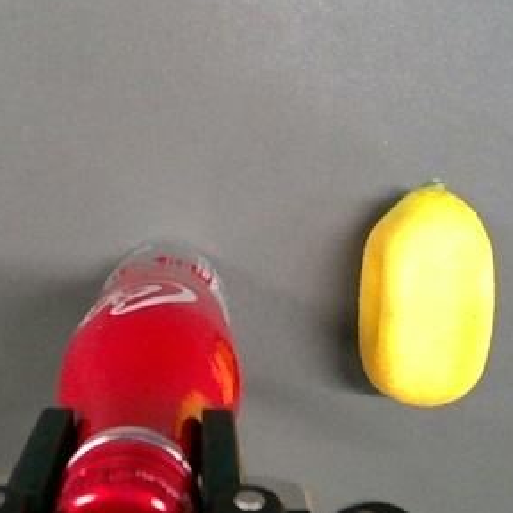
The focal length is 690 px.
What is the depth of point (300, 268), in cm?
29.7
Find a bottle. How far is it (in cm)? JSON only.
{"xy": [148, 362], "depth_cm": 16.0}
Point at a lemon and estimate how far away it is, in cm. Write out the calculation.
Pixel: (430, 257)
Edges: (422, 405), (432, 183)
Size in the image = sqrt((432 - 422)^2 + (405 - 183)^2) = 222 px
Real size: about 8.6 cm
Depth = focal length * real size / size in the image = 690 * 8.6 / 222 = 26.7 cm
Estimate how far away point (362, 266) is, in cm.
28.5
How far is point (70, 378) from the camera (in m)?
0.168
